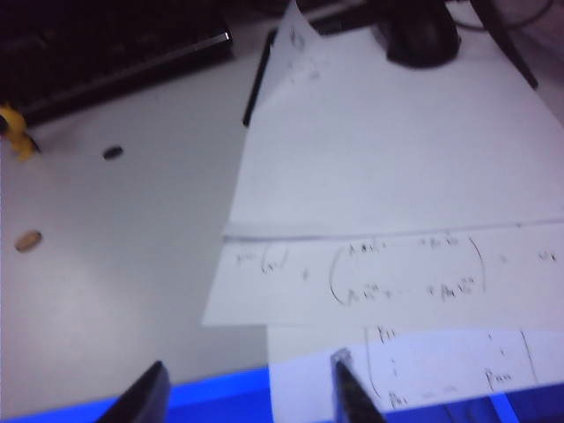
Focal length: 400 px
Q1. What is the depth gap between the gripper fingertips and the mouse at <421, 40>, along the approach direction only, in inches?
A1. 13.6

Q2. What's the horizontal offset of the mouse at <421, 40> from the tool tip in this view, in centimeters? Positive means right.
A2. +12.8

